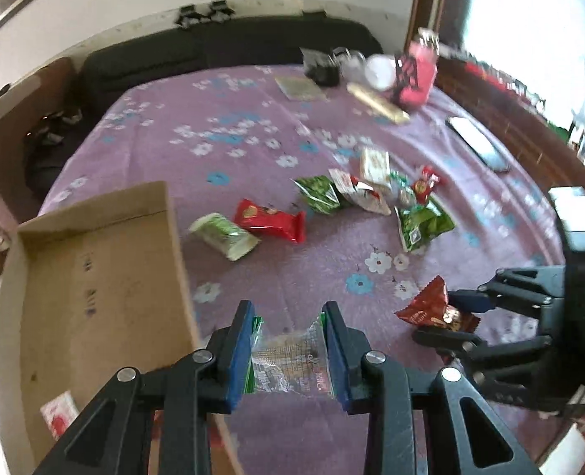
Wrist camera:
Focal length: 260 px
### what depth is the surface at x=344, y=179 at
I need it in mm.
Its depth is about 245 mm.

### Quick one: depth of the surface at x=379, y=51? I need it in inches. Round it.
About 49 in.

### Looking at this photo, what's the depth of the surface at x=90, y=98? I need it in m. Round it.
Around 0.96 m.

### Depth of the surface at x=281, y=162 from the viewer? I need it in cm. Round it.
Roughly 30 cm.

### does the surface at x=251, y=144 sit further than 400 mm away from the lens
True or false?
False

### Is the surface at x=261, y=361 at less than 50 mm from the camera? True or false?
False

